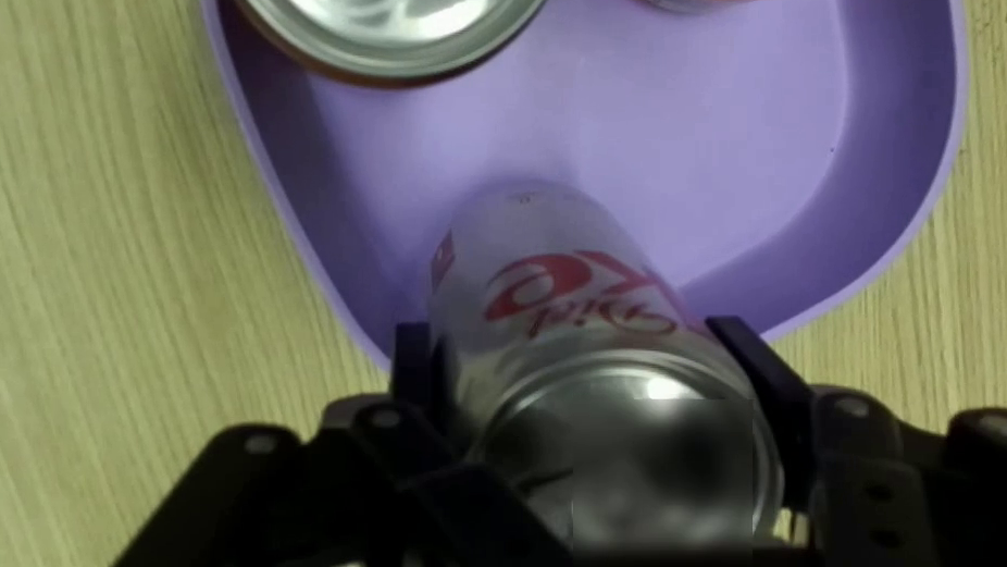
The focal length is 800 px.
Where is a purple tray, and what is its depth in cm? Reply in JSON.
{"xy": [751, 123], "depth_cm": 24.1}
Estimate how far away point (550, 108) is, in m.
0.233
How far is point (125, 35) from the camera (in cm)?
21.5
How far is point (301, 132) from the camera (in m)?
0.216
